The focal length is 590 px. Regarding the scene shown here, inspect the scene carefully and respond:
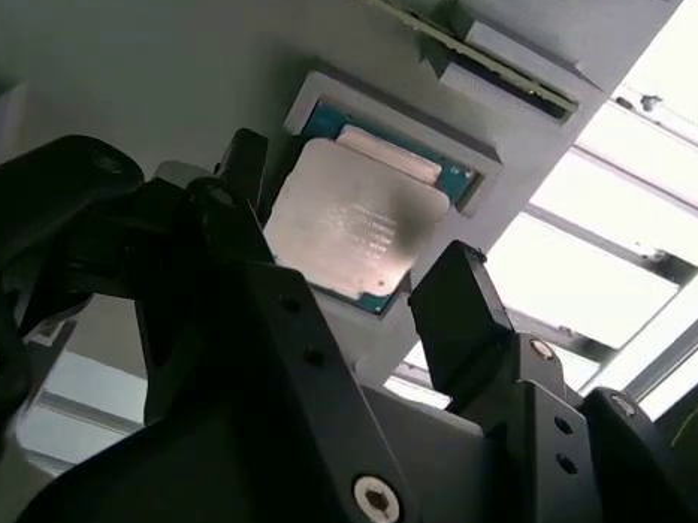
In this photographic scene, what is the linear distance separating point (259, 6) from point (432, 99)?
51mm

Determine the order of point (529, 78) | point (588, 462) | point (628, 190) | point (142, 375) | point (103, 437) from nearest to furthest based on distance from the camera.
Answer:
point (588, 462), point (529, 78), point (628, 190), point (142, 375), point (103, 437)

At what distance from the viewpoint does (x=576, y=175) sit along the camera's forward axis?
7.06 inches

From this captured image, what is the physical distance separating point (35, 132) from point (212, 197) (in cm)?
8.7

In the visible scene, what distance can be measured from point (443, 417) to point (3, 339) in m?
0.062

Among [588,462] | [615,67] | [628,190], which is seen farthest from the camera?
[628,190]

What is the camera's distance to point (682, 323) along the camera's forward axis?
0.690ft

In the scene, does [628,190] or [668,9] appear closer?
[668,9]

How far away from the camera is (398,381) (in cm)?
22.6

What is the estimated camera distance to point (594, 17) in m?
0.147

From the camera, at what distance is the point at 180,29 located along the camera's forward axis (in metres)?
0.148

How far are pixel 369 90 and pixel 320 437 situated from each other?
0.351 feet

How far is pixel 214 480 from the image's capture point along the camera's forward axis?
6.6 cm

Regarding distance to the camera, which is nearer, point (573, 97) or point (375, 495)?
point (375, 495)

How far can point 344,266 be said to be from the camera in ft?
0.561

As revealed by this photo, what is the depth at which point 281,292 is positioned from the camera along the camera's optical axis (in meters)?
0.088

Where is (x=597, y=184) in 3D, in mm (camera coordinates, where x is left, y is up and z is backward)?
(-74, 23, -181)

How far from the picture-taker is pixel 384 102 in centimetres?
15.0

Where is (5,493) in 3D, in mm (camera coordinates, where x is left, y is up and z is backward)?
(35, -23, -58)

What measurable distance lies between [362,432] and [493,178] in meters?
0.105

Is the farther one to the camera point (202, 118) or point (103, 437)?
point (103, 437)

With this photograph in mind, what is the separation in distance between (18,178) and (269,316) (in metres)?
0.044

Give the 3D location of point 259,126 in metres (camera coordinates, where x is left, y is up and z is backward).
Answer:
(0.025, 0.038, -0.162)
